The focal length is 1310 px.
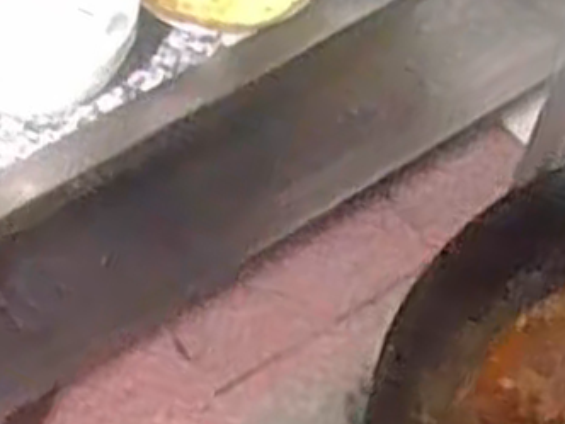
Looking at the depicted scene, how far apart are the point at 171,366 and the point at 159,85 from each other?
1.855ft

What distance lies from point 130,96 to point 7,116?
3.48 inches

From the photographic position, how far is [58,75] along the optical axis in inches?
35.38

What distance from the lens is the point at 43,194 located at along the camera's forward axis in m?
0.912

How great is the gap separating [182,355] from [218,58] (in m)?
0.558

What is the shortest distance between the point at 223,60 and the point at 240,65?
1.4cm

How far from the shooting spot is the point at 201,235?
54.72 inches

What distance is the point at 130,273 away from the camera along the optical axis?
1353 millimetres

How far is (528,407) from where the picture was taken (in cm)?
73.7

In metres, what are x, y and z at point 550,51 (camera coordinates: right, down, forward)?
(0.270, -0.165, 1.399)

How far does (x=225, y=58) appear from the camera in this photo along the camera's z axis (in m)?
0.954

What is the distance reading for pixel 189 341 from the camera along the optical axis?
56.62 inches

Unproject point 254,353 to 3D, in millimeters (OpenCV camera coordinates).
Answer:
(-33, 158, 1483)

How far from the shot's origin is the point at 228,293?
1442 mm

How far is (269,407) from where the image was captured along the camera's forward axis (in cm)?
150.7

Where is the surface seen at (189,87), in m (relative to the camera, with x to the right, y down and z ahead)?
(-0.068, -0.091, 0.954)
